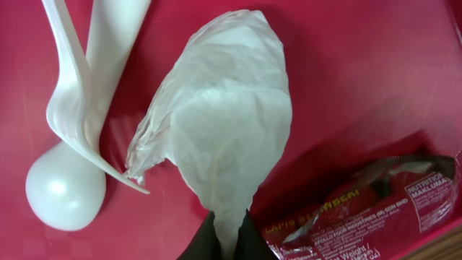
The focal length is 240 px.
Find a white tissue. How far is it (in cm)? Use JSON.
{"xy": [214, 126], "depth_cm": 7.5}
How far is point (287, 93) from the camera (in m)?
0.080
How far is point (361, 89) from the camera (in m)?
0.110
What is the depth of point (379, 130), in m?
0.118
